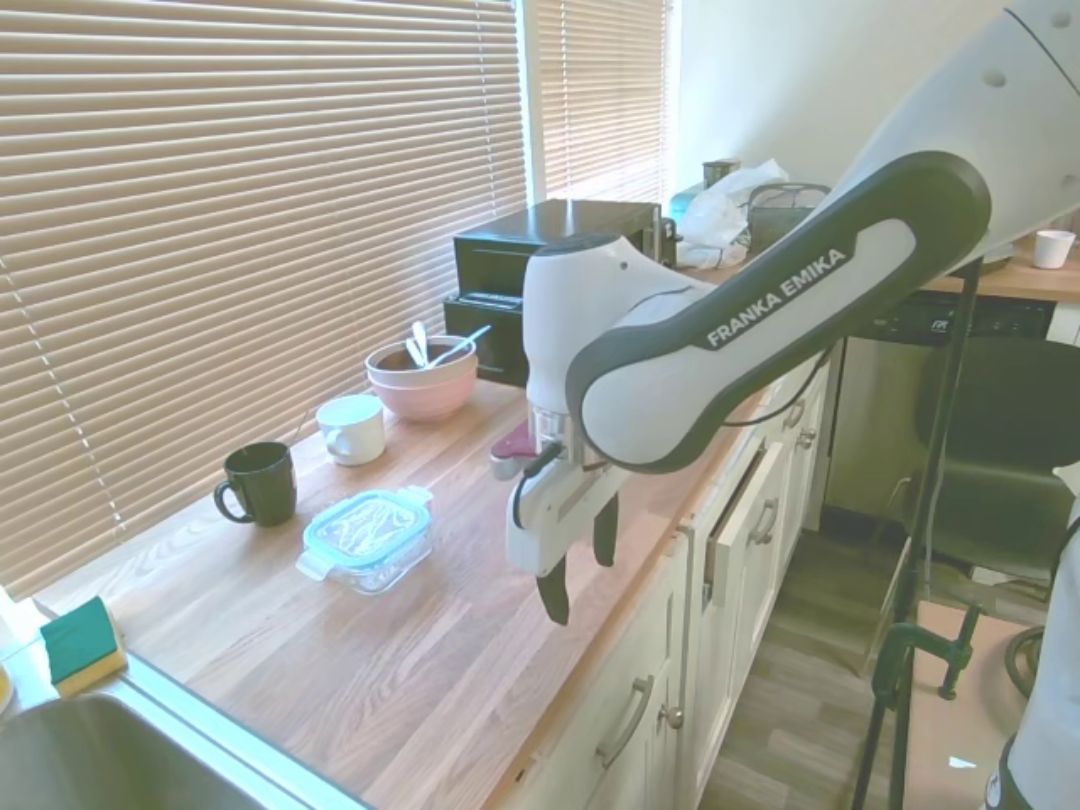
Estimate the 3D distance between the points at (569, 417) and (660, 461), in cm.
13.0
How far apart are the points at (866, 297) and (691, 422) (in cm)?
11.6
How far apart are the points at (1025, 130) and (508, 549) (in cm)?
42.5
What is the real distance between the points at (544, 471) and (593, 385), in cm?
14.3
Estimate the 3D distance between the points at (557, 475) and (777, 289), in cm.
24.6
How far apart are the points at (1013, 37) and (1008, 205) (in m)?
0.080
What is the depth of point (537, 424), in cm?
55.5
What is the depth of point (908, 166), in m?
0.327
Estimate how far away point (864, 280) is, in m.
0.344
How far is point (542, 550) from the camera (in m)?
0.530
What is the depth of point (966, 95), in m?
0.331
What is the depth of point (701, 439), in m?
0.405
